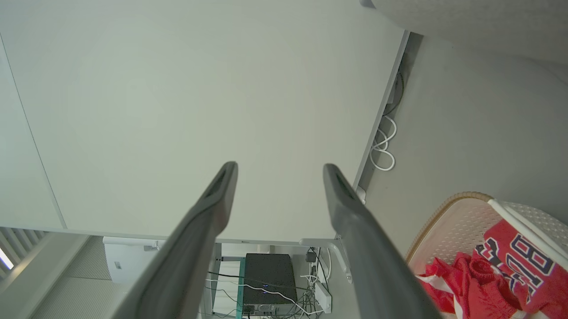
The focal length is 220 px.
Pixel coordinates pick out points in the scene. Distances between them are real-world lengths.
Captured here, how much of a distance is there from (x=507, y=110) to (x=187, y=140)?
2.783ft

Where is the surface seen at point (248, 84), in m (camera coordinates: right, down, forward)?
(-0.102, -0.226, 0.672)

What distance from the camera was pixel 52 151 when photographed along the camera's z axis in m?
0.712

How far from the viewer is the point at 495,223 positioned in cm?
38.5

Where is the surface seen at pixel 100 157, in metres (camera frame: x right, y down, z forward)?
(-0.631, 0.001, 0.741)

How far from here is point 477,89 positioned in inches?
19.11

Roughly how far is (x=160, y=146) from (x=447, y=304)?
34.94 inches

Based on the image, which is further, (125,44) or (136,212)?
(136,212)

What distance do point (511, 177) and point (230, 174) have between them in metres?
0.563

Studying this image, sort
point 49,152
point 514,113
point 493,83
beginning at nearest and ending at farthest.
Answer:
point 514,113 → point 493,83 → point 49,152

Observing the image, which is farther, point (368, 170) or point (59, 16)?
point (368, 170)

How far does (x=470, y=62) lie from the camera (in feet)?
1.650

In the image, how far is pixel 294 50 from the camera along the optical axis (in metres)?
0.638

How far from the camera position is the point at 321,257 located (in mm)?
1411

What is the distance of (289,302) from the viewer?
1808 millimetres

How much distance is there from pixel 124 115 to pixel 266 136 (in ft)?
1.502

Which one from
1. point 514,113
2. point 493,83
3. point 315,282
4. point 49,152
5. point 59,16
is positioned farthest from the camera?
point 315,282

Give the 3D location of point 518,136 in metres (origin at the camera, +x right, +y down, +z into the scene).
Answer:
(0.459, -0.042, 0.396)

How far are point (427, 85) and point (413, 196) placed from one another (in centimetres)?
34.1

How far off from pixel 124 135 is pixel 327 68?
0.696m

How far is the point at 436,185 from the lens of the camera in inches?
22.88

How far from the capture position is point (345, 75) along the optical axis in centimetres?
68.4

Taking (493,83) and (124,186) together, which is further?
(124,186)
